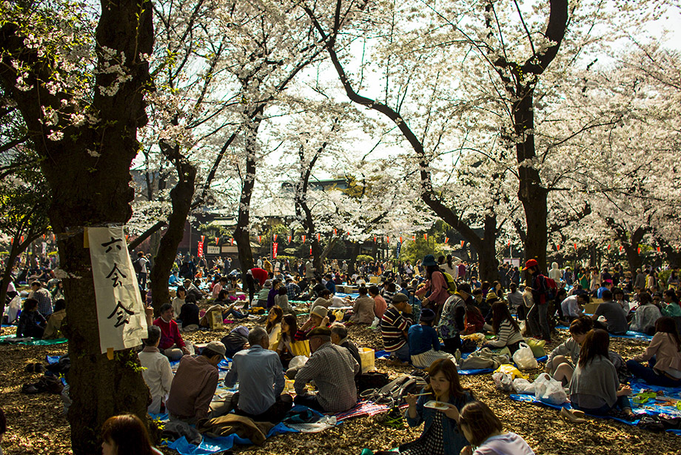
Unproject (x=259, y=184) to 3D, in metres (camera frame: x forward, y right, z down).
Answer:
(22.25, -3.41, -1.81)

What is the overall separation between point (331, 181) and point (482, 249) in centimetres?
2882

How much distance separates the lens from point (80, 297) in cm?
403

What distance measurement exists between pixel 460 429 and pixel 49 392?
5572mm

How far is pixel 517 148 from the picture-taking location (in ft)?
39.3

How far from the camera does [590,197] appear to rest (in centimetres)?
1881

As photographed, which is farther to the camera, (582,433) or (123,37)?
(582,433)

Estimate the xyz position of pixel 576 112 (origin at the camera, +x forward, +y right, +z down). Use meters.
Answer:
(16.19, 7.24, -3.52)

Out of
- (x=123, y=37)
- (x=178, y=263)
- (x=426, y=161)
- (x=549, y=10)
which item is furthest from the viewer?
(x=178, y=263)

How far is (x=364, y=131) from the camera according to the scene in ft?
48.6

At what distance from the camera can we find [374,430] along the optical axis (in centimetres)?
539

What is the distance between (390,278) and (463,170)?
489 cm

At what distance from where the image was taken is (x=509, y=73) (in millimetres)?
11399

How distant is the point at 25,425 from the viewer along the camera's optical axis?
544 cm

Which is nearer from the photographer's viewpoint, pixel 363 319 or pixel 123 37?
pixel 123 37

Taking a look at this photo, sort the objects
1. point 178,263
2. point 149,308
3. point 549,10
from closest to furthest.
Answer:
1. point 149,308
2. point 549,10
3. point 178,263

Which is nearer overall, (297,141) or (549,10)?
(549,10)

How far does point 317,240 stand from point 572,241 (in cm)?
1459

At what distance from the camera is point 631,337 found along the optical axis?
36.2 feet

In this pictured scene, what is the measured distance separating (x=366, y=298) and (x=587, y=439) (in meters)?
7.74

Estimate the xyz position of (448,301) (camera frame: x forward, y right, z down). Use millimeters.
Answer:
(9431, 1947, 1337)

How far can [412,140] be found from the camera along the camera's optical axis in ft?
42.4

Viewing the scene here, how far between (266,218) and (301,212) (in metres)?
11.5
